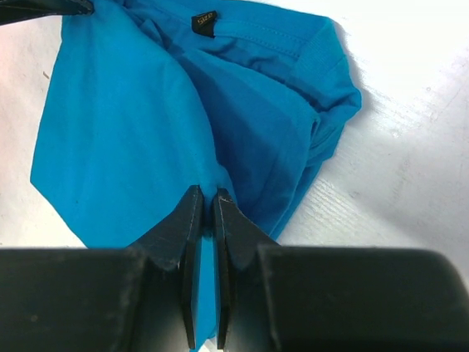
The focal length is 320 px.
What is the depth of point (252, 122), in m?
0.178
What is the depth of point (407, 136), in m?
0.154
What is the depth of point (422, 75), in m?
0.145
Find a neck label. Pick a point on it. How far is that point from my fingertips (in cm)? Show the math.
Where the fingertips would meet: at (209, 194), depth: about 14.9 cm
Neck label: at (205, 23), depth: about 19.5 cm
Ahead = object depth - fingertip depth = 19.5 - 14.9 = 4.6 cm
Right of the fingertips: about -0.4 cm
Down from the fingertips: about -9.7 cm
Distance = sqrt(ahead^2 + right^2 + down^2) = sqrt(4.6^2 + (-0.4)^2 + (-9.7)^2) = 10.7 cm
